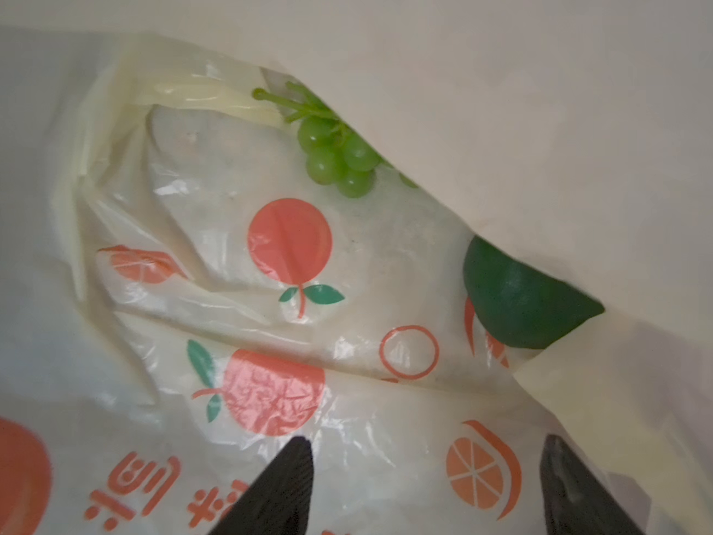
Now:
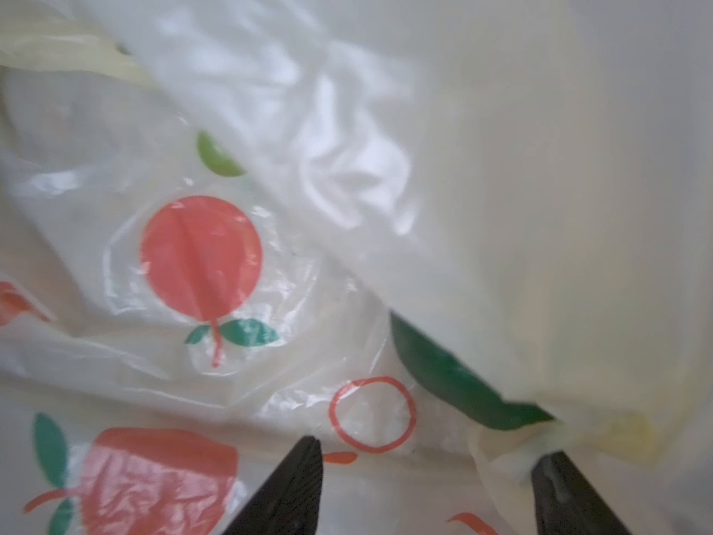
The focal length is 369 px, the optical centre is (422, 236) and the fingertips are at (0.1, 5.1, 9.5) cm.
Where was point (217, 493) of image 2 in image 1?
[312, 394]
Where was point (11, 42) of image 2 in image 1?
[166, 89]
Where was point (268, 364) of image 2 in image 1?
[337, 316]
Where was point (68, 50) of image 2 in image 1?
[202, 95]
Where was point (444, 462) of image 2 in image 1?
[458, 386]
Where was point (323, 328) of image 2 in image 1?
[374, 292]
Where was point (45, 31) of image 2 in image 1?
[190, 82]
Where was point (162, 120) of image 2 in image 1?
[263, 147]
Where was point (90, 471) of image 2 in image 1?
[229, 376]
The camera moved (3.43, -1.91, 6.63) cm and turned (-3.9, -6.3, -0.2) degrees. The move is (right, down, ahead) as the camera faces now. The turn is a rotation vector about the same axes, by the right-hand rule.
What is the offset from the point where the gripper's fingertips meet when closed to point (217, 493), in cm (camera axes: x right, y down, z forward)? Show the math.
Match in image 1: (312, 394)
Lens distortion: small
Without the rotation = (312, 394) rotated by (3.9, 6.3, 0.2) degrees = (357, 361)
Shift in x = 357 − 217 = 140 px
Pixels from centre = 357 − 422 = -65 px
Depth = (focal length × move right − pixels from centre × move ahead) / shift = (369 × 3.43 − (-65) × 6.63) / 140 = (1265.67 − (-430.95)) / 140 = 1696.62 / 140 = 12.1 cm
Right of the camera ≈ -6.7 cm
Down from the camera ≈ 7.8 cm
From the fingertips = (right, down, depth) − fingertips = (-6.7, 7.8, 12.1) − (0.1, 5.1, 9.5) = (-6.8, 2.7, 2.6) cm
Would closing now pinch that exact spot? no
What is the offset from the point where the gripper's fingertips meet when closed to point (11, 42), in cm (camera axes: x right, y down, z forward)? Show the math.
Match in image 1: (166, 89)
Lens distortion: small
Without the rotation = (166, 89) rotated by (3.9, 6.3, 0.2) degrees = (216, 69)
Shift in x = 216 − 11 = 205 px
Pixels from centre = 216 − 422 = -206 px
Depth = (focal length × move right − pixels from centre × move ahead) / shift = (369 × 3.43 − (-206) × 6.63) / 205 = (1265.67 − (-1365.78)) / 205 = 2631.45 / 205 = 12.8 cm
Right of the camera ≈ -14.3 cm
Down from the camera ≈ -6.4 cm
From the fingertips = (right, down, depth) − fingertips = (-14.3, -6.4, 12.8) − (0.1, 5.1, 9.5) = (-14.4, -11.5, 3.3) cm
Would closing now pinch that exact spot? no
